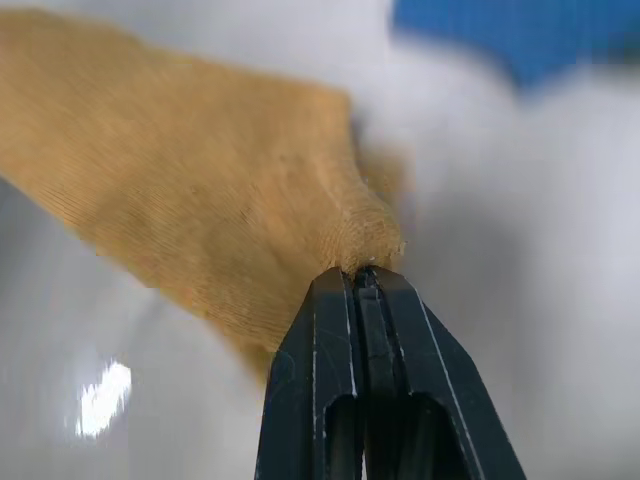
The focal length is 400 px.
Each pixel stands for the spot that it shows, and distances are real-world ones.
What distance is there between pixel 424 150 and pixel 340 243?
68 mm

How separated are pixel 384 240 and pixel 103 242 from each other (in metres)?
0.084

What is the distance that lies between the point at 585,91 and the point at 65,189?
0.184m

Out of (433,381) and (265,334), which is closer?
(433,381)

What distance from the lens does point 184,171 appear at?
12.9 centimetres

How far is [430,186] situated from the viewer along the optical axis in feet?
0.456

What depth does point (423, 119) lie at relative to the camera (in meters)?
0.154

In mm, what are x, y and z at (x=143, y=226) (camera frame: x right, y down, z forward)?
(-52, -4, 118)

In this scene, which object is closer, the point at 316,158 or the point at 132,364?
the point at 316,158

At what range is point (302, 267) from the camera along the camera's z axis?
0.106 meters

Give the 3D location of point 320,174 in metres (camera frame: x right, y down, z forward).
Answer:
(0.002, -0.020, 0.118)

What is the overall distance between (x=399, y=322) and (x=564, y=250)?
8.4cm

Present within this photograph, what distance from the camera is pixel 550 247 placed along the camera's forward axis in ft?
0.405

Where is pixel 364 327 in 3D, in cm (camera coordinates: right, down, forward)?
(0.9, 1.5, 6.8)

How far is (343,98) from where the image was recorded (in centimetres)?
13.9

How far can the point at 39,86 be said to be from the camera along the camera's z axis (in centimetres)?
14.5

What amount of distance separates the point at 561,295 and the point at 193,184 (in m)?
0.118

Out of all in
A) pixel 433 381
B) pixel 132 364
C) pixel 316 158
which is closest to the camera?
pixel 433 381

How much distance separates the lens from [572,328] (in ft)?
0.370

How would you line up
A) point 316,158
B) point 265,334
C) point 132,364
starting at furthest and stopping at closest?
1. point 132,364
2. point 316,158
3. point 265,334

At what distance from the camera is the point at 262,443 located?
0.053 metres

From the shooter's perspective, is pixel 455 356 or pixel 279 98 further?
pixel 279 98

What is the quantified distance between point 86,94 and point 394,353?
14.4 cm
